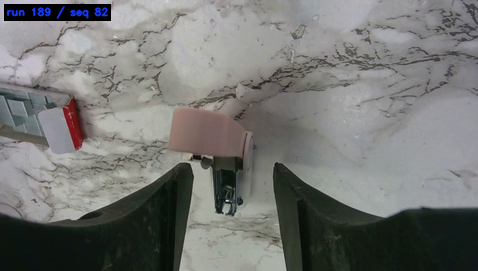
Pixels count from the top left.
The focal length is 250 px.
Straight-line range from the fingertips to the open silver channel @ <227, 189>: 1.5 cm.
